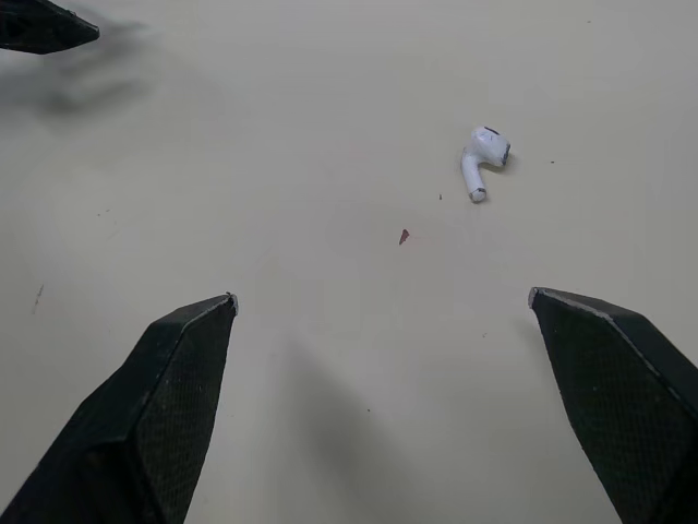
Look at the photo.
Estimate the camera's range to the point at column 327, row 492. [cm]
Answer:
about 11.3cm
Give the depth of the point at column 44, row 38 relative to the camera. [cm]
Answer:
about 22.5cm
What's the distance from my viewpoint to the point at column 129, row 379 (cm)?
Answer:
about 6.4cm
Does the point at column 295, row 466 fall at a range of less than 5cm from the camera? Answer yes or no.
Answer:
no
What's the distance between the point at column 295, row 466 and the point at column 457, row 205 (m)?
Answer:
about 0.108m
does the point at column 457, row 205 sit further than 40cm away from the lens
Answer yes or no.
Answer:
no
